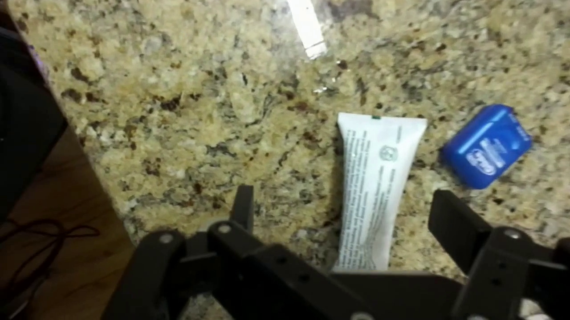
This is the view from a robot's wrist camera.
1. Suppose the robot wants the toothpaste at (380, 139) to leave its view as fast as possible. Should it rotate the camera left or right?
Left
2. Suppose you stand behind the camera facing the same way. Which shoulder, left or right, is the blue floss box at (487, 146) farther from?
Left
